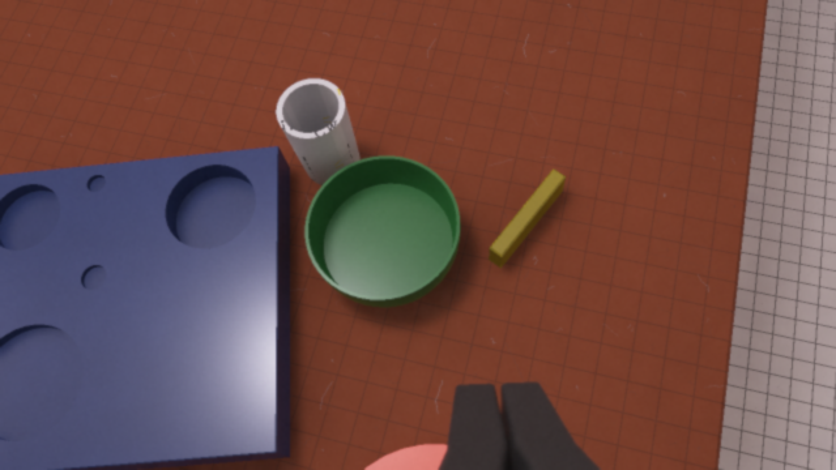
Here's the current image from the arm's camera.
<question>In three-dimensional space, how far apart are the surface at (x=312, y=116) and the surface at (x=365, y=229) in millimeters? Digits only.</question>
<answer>62</answer>
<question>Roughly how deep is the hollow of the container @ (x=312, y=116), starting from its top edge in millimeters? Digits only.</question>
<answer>46</answer>
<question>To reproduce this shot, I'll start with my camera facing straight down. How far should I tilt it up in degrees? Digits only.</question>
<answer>23</answer>
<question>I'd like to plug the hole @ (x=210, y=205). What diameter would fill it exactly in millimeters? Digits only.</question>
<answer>45</answer>
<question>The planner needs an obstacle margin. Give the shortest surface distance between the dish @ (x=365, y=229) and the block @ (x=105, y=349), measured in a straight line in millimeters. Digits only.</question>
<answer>14</answer>
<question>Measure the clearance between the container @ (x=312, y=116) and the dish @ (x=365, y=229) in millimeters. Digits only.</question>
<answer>7</answer>
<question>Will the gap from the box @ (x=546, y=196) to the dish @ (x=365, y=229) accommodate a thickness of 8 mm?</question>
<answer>Yes</answer>
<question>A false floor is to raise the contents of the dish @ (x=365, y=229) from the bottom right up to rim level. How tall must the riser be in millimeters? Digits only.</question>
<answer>21</answer>
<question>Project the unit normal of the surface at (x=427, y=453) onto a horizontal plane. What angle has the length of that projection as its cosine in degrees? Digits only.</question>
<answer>90</answer>
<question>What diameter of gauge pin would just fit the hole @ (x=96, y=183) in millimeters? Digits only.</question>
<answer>10</answer>
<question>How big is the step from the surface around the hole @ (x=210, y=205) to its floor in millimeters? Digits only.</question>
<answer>13</answer>
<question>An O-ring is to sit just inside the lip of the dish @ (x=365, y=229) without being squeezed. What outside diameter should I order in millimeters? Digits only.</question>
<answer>69</answer>
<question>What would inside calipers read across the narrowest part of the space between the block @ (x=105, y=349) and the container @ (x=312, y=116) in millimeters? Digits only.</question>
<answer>8</answer>
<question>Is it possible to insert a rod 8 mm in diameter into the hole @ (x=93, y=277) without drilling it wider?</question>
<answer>Yes</answer>
